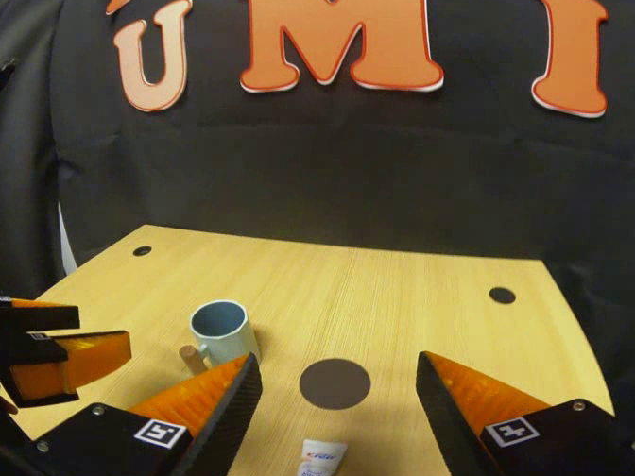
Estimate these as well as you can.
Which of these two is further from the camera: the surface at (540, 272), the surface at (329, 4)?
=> surface at (540, 272)
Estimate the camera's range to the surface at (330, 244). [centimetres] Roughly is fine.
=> 62
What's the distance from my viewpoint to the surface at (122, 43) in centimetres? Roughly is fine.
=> 44
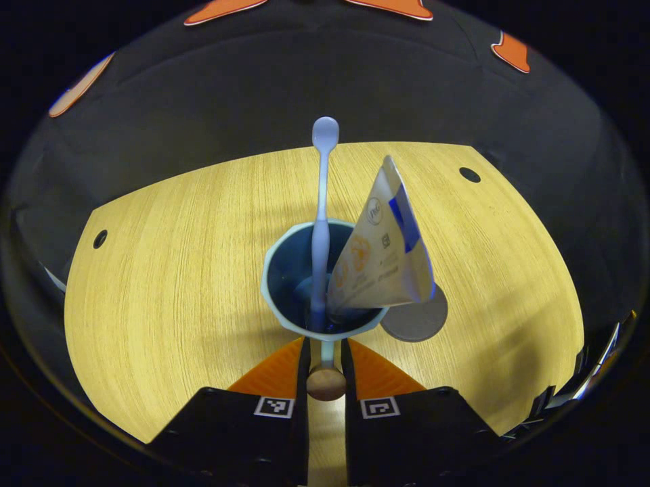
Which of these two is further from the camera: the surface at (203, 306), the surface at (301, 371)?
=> surface at (203, 306)
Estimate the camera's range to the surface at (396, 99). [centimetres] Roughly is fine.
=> 29
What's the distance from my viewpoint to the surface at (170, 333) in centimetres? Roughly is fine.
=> 22
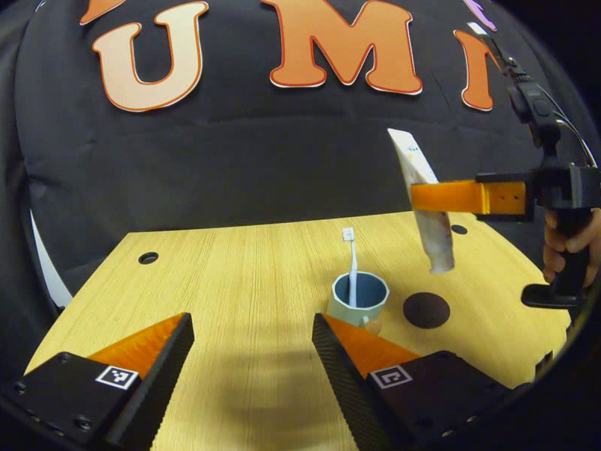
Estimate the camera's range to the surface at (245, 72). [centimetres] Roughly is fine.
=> 42
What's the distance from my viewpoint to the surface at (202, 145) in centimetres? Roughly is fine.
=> 51
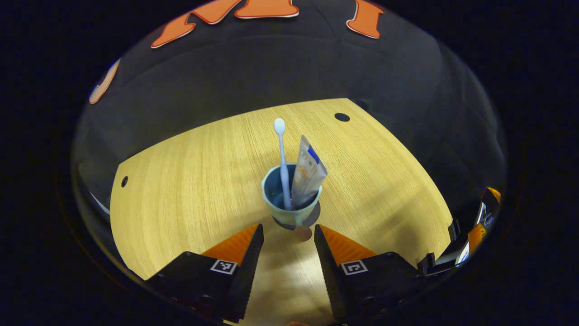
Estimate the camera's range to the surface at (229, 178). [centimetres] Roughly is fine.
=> 29
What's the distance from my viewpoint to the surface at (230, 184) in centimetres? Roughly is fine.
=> 28
